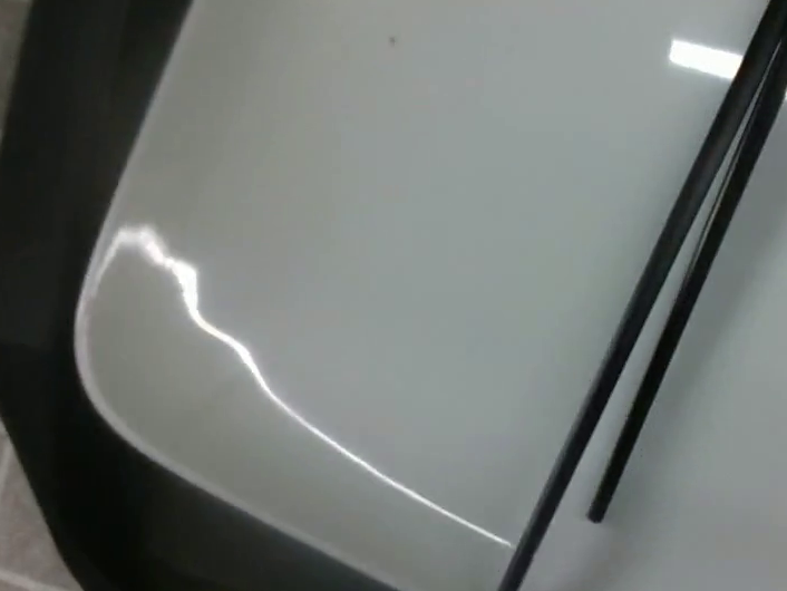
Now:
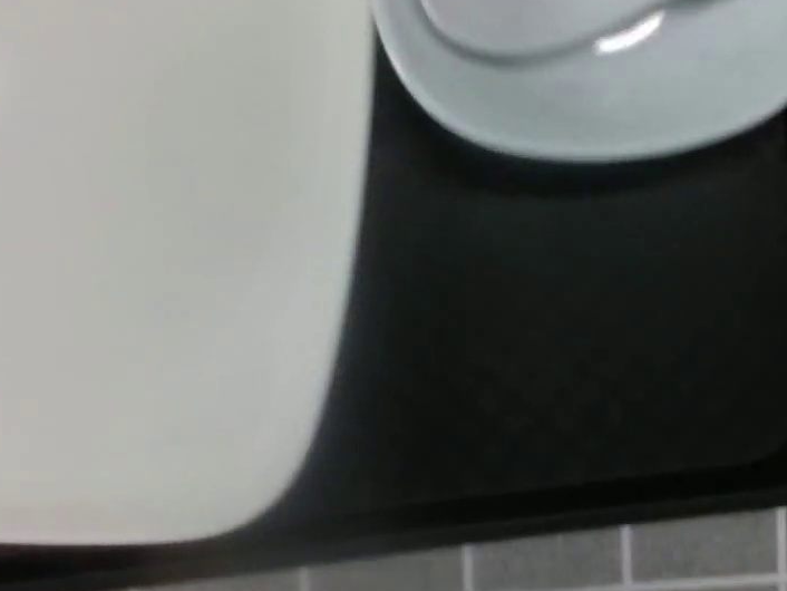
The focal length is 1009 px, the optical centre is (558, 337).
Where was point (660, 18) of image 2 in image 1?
out of view
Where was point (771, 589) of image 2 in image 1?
out of view
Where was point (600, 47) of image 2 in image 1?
out of view
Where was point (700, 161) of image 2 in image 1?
out of view
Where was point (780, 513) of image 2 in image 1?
out of view
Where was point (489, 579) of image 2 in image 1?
out of view
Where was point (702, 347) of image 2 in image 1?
out of view
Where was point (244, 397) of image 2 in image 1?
out of view
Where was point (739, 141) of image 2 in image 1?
out of view
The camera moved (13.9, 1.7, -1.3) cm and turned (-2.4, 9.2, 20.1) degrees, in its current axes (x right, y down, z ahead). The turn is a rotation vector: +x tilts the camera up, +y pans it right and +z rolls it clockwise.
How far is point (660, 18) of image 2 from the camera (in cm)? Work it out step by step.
Same point in image 1: out of view, so can't triangulate
Depth by eye ≈ 28.5 cm
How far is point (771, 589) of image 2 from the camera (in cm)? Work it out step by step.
Same point in image 1: out of view, so can't triangulate
Depth by eye ≈ 31.2 cm
